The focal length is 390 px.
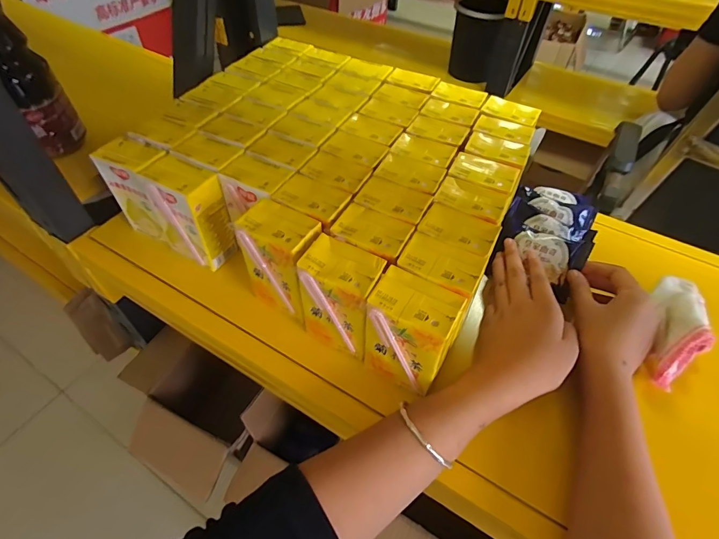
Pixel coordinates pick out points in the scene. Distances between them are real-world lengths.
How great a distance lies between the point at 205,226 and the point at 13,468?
1070 mm

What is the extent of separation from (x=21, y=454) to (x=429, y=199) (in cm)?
123.5

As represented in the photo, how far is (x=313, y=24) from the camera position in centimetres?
179.0

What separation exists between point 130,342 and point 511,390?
0.702m

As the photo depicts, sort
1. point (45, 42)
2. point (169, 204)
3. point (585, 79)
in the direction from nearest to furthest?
point (169, 204), point (45, 42), point (585, 79)

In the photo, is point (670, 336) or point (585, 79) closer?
point (670, 336)

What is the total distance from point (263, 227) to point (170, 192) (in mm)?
105

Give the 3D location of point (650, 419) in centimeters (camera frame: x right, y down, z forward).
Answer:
(25.1, 12.9, 33.6)

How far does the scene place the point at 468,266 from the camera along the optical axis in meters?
0.309

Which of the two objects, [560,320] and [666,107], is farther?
[666,107]

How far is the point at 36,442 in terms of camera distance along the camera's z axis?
100.8cm

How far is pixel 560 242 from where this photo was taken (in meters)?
0.402

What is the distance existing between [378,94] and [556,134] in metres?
1.289

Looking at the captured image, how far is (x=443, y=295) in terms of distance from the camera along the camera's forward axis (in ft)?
0.953

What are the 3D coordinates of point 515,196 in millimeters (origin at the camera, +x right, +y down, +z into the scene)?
(183, -85, 455)

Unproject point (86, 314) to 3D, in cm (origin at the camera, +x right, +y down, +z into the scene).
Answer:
(-50.3, 8.3, 71.8)

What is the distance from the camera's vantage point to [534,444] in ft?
1.058

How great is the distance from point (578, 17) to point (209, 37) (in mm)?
2343

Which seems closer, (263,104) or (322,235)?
(322,235)

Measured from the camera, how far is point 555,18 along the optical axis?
2120 mm

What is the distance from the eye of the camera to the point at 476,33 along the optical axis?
134.6 centimetres

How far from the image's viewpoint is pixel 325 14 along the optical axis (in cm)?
190.2

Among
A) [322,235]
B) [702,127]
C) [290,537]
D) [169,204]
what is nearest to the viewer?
[290,537]
